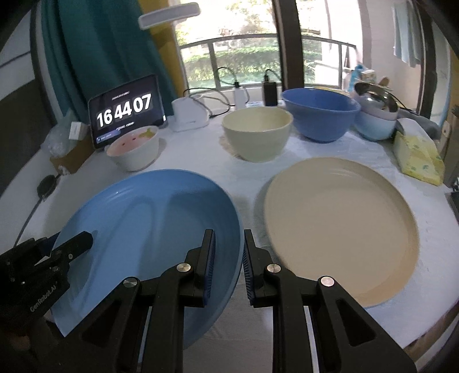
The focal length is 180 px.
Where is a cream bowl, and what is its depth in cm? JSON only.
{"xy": [256, 134], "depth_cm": 23.1}
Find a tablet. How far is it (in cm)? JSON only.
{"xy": [127, 110], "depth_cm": 42.4}
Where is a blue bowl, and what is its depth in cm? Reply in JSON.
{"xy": [321, 113], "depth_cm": 23.6}
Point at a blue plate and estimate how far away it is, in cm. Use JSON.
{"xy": [149, 238], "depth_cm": 16.2}
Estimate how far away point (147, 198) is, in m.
0.188
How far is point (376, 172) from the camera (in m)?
0.178
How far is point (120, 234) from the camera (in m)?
0.164
